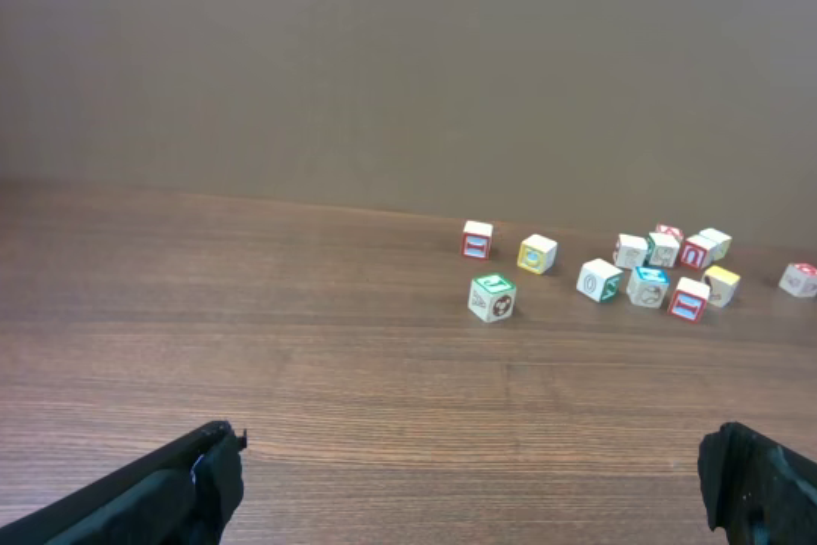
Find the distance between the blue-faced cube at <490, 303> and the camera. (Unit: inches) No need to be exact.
17
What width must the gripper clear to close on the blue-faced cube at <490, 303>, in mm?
40
